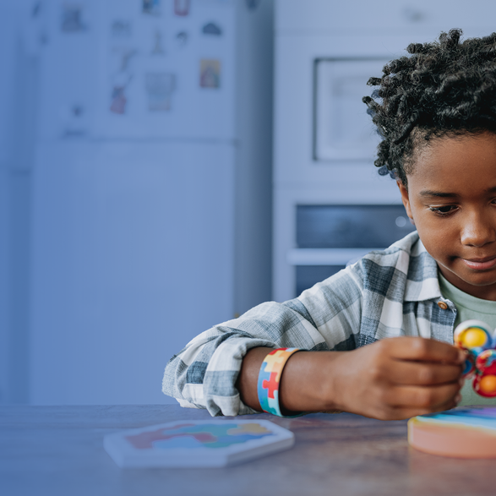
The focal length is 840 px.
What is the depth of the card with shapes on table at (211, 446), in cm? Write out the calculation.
Opposite edges: (104, 443), (293, 443)
Physical span ≈ 17.1 cm
Span in pixels = 293 - 104 = 189 px
Distance = focal length × physical span / span in pixels = 840 × 17.1 / 189 = 76.0 cm
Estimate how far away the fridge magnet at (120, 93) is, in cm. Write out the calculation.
Opposite edges: (124, 65), (115, 113)
Physical span ≈ 17.2 cm
Span in pixels = √((124 - 115)² + (113 - 65)²) = 49 px
Distance = focal length × physical span / span in pixels = 840 × 17.2 / 49 = 294.9 cm
